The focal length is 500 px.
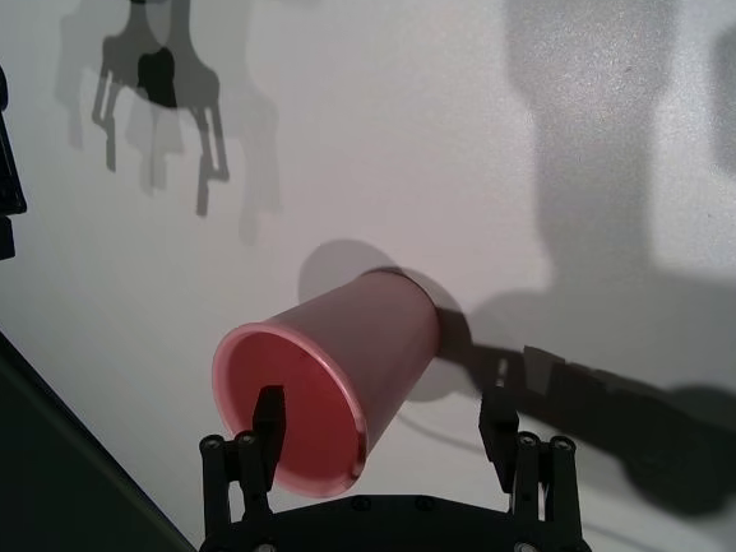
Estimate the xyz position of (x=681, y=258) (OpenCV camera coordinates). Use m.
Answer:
(0.106, -0.006, 0.170)

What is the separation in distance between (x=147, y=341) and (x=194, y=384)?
50 mm

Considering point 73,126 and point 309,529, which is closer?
point 309,529

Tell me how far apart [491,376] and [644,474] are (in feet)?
0.226

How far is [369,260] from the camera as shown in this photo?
0.774 ft

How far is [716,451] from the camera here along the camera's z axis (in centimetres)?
18.5

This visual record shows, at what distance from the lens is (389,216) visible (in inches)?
8.75

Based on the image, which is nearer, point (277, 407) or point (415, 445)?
point (277, 407)

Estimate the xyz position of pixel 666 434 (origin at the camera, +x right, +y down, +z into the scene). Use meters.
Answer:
(0.113, 0.060, 0.192)

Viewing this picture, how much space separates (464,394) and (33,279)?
0.384 metres

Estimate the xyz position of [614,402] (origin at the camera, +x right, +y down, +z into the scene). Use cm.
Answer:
(9.6, 4.9, 19.8)

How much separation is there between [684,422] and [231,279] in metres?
0.228

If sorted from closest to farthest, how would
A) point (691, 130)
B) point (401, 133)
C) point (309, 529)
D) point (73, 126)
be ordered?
point (309, 529)
point (691, 130)
point (401, 133)
point (73, 126)

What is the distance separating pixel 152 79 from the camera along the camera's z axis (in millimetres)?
271

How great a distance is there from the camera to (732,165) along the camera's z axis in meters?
0.155

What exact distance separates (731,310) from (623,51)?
0.092m

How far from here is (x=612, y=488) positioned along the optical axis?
0.210 meters

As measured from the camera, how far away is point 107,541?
2.692 feet

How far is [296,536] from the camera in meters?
0.104

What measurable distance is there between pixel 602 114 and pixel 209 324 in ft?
0.804

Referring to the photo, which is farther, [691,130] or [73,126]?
[73,126]

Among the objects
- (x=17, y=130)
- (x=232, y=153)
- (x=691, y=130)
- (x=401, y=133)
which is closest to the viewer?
(x=691, y=130)

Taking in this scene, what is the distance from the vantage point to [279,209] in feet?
0.832
